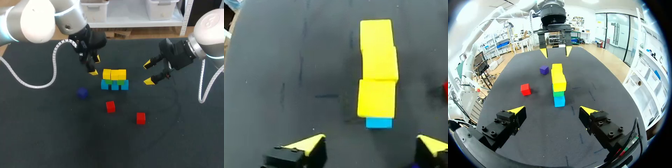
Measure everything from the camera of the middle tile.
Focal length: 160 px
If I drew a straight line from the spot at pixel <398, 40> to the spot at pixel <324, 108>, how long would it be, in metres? 0.151 m
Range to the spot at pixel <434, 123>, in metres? 0.185 m
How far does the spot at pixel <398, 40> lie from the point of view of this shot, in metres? 0.226 m
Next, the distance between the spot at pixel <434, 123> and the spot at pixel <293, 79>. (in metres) 0.221 m
